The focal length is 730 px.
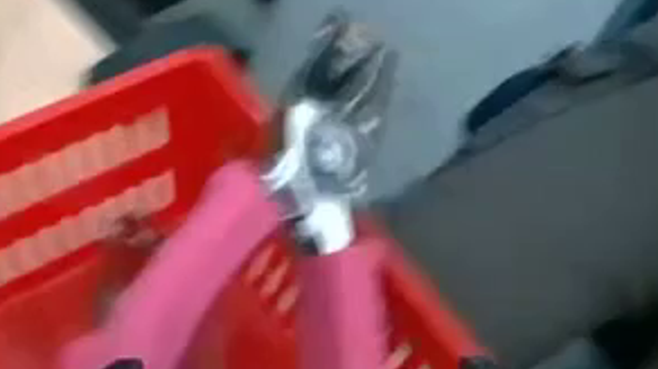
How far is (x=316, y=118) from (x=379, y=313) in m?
0.041

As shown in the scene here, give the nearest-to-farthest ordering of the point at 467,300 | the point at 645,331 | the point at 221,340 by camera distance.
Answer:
the point at 221,340
the point at 467,300
the point at 645,331

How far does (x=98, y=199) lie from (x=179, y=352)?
2.83 inches

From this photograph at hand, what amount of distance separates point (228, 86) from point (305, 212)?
0.049 m

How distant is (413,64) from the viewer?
134.4 centimetres

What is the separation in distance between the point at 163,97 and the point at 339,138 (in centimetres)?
5.3

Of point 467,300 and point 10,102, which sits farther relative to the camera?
point 467,300

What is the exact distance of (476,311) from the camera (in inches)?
19.14

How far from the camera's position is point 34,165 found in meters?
0.164

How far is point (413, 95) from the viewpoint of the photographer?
4.262 feet

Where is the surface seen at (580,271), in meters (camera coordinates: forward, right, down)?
(0.508, 0.165, 0.059)

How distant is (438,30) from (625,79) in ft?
2.879

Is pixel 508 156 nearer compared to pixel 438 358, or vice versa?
pixel 438 358

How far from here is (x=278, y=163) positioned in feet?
0.475

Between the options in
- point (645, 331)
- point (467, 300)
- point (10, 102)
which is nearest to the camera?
point (10, 102)

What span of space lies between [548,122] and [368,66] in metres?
0.406

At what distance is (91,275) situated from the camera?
199 millimetres

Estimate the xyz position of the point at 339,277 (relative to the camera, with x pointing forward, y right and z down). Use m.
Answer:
(0.144, 0.002, 0.019)

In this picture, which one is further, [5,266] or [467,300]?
[467,300]

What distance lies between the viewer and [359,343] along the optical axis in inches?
5.56

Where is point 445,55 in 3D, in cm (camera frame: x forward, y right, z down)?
(137.5, 20.1, -22.8)

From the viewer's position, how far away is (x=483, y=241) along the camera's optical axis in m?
0.496

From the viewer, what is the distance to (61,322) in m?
0.188
